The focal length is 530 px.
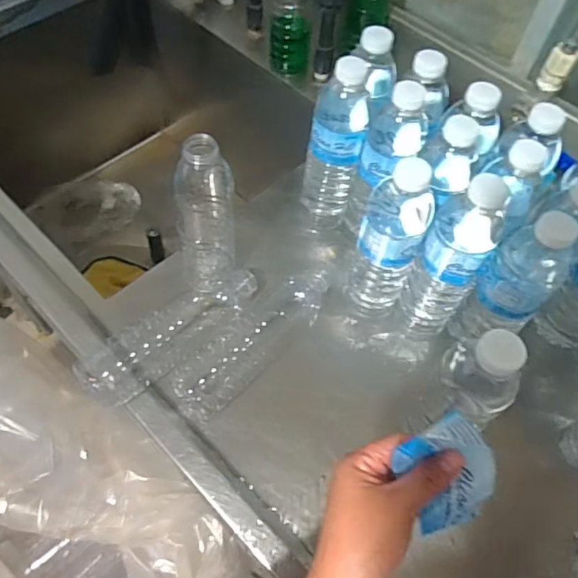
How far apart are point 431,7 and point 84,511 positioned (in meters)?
0.920

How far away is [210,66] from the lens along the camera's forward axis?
39.18 inches

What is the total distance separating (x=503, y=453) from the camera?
0.611m

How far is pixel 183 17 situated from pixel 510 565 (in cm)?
95.4

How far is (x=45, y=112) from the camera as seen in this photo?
107.8cm

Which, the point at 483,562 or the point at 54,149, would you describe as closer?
the point at 483,562

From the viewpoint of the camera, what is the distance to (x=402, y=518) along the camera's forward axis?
0.319 m

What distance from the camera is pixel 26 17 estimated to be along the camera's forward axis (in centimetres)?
96.8

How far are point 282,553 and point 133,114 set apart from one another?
103.8 cm

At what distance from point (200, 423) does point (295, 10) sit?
2.029 ft

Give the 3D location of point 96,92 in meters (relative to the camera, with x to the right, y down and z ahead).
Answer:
(-0.420, -0.427, 1.138)

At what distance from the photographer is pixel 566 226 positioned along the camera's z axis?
42.5 centimetres

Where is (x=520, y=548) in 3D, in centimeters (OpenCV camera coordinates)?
(26.1, 29.4, 60.0)

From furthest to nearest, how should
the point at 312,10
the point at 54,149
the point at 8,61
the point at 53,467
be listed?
1. the point at 54,149
2. the point at 8,61
3. the point at 312,10
4. the point at 53,467

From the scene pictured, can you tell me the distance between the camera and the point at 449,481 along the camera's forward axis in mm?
336

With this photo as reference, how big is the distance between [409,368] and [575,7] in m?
0.492

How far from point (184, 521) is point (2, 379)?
0.367 meters

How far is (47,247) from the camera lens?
63.1cm

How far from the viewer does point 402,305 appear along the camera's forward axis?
0.606m

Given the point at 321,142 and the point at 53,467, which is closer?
the point at 321,142

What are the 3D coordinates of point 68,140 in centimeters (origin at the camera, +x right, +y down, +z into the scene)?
(-48.3, -32.4, 114.4)

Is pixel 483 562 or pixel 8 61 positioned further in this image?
pixel 8 61

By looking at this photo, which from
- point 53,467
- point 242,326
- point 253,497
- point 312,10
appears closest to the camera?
point 253,497
